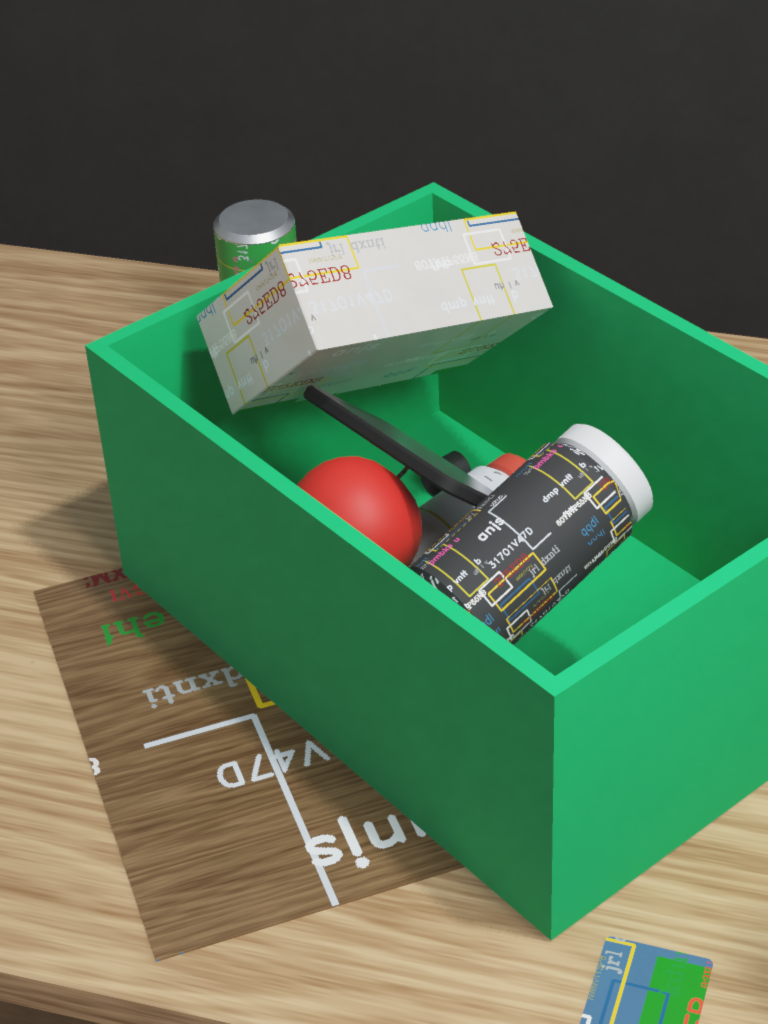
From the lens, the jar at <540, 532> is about 38.4 in away.
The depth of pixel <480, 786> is 38.2 in.
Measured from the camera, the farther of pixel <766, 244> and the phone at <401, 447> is pixel <766, 244>.
